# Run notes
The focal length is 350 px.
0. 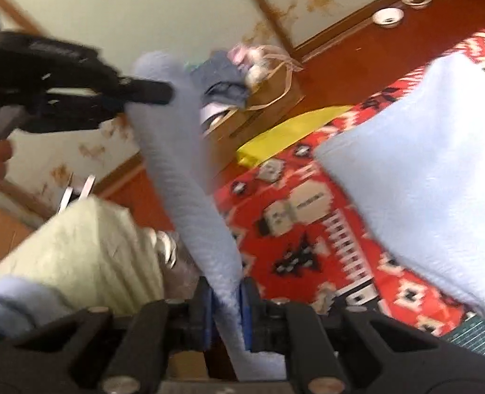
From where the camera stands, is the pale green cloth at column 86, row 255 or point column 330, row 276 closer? When the pale green cloth at column 86, row 255 and point column 330, row 276 are compared by distance to the camera, the closer is point column 330, row 276.
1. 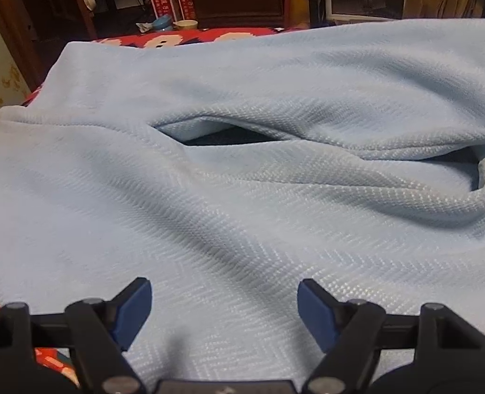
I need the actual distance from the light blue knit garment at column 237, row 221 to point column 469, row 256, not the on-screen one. A straight line from the light blue knit garment at column 237, row 221 to point column 469, row 256 would be 176 mm long.
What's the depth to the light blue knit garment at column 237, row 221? The light blue knit garment at column 237, row 221 is at a depth of 243 mm.
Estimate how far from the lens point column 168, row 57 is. The picture puts point column 168, row 57 at a depth of 489 mm.
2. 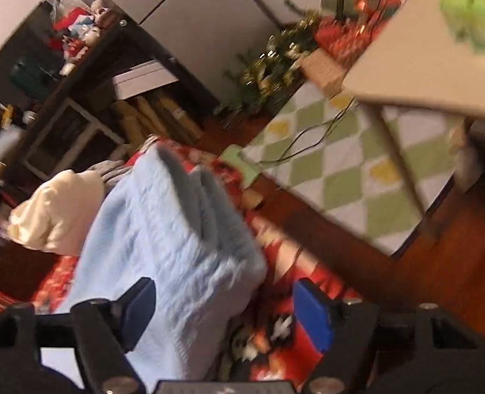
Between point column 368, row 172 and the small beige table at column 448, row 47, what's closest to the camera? Between point column 368, row 172 and the small beige table at column 448, row 47, the one closer to the camera is the small beige table at column 448, row 47.
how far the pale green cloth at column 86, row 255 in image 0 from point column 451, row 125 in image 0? The distance from the pale green cloth at column 86, row 255 in image 0 to point column 451, row 125 in image 0 is 712 mm.
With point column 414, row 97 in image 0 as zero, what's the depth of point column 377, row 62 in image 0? The range offset of point column 377, row 62 in image 0 beyond point column 414, row 97 in image 0 is 792 mm.
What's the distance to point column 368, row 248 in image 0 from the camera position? Measured from the camera, point column 368, row 248 in image 0 is 375 mm away.
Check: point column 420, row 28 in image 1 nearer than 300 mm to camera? no
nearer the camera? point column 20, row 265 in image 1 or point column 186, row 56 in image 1 Depth-wise, of point column 20, row 265 in image 1 and point column 186, row 56 in image 1, the nearer is point column 20, row 265 in image 1.
